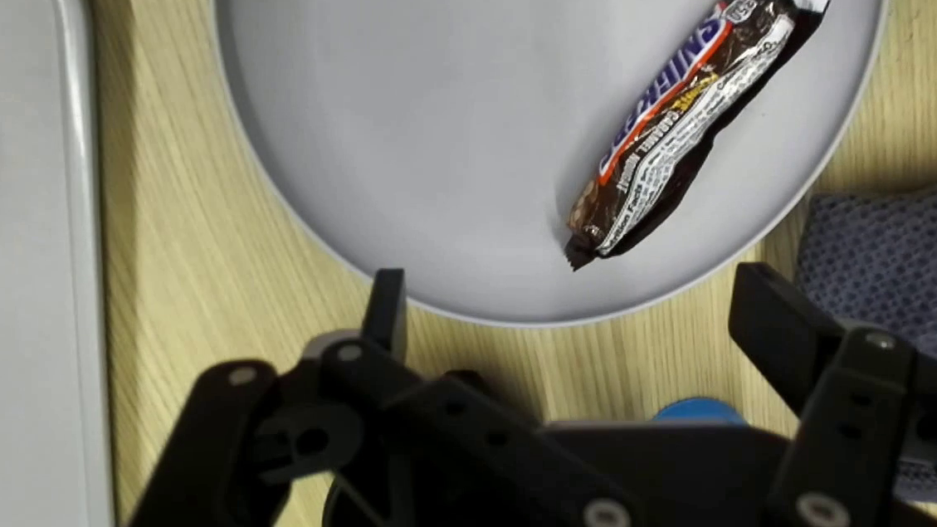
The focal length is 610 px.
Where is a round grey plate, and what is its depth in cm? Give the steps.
Pixel: (416, 95)
Edges: (243, 127), (846, 127)
Apparent size = 846 - 243 = 603 px
Real size ~ 25.3 cm
Distance from the camera = focal length * real size / apparent size = 610 * 25.3 / 603 = 25.6 cm
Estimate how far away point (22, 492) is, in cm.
33.1
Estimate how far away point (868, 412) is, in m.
0.086
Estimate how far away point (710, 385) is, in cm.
31.6
